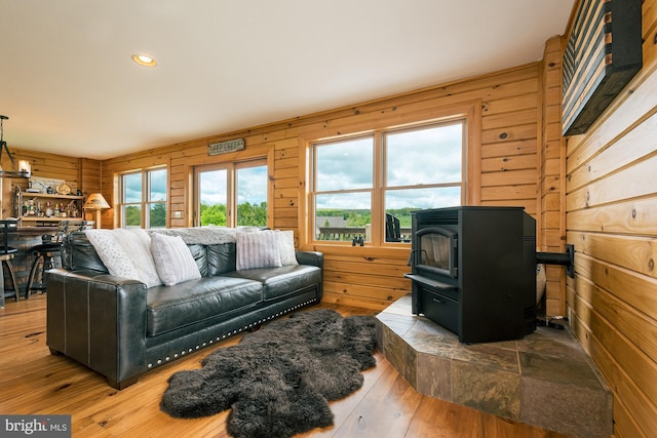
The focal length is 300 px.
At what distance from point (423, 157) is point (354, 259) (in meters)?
1.39

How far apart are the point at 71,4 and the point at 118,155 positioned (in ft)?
16.6

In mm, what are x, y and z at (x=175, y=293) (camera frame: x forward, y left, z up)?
(2021, 1050, -513)

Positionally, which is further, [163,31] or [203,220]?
[203,220]

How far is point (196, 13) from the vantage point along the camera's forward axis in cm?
200

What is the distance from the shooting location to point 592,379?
1.41 meters

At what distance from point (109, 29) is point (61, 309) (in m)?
2.01

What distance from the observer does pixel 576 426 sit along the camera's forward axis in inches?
53.4

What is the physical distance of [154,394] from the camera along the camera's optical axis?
1.64m

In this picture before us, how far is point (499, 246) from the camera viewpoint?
1772 millimetres

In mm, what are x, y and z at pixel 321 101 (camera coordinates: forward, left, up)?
(3434, 78, 1371)

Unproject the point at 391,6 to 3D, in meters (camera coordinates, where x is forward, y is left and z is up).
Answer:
(1.94, -0.42, 1.40)

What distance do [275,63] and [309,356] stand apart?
7.99ft

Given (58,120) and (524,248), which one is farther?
(58,120)

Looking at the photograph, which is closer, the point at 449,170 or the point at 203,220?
the point at 449,170

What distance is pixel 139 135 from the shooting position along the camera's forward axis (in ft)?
15.9

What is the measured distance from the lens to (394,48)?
94.4 inches

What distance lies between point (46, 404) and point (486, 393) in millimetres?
2271

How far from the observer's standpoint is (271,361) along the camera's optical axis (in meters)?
1.94

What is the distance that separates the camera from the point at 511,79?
8.85 feet

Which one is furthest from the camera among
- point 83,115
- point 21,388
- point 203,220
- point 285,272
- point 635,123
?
point 203,220

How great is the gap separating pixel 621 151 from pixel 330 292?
2957 millimetres

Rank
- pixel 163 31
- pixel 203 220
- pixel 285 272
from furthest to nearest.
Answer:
pixel 203 220 → pixel 285 272 → pixel 163 31
